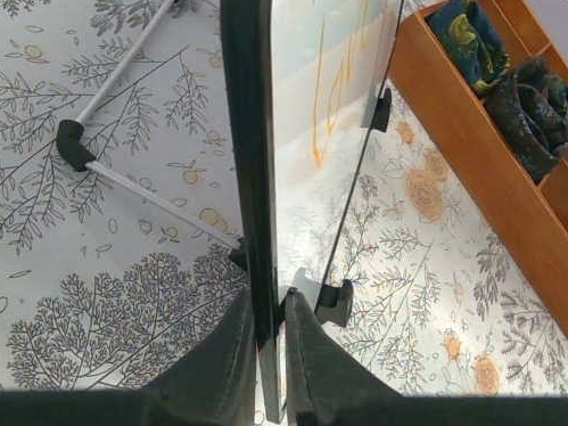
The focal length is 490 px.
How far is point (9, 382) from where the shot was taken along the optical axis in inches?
7.11

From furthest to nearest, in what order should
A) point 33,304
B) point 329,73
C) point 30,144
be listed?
point 30,144 > point 33,304 > point 329,73

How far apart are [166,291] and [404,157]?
0.777 feet

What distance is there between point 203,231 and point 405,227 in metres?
0.166

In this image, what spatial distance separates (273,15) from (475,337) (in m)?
0.331

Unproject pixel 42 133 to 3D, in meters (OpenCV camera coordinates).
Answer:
(-0.113, -0.037, 0.229)

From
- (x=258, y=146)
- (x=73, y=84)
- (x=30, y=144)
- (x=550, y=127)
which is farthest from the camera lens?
(x=550, y=127)

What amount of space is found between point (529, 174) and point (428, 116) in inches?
3.74

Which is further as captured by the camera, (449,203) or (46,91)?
(449,203)

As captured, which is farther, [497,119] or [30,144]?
[497,119]

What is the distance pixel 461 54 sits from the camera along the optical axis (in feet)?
1.283

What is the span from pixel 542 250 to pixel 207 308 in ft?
1.004

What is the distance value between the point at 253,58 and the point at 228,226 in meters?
0.195

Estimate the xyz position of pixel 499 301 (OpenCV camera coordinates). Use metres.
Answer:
(0.173, 0.071, 0.390)

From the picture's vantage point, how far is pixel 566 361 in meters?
0.412

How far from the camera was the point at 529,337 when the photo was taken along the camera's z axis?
0.395m

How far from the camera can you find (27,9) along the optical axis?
25.1 cm

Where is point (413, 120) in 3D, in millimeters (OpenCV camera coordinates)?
(111, -79, 424)

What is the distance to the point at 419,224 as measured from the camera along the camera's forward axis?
369mm

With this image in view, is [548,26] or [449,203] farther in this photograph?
[548,26]

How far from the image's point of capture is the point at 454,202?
0.409m

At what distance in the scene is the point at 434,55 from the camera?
39.6 cm

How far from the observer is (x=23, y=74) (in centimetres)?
23.5
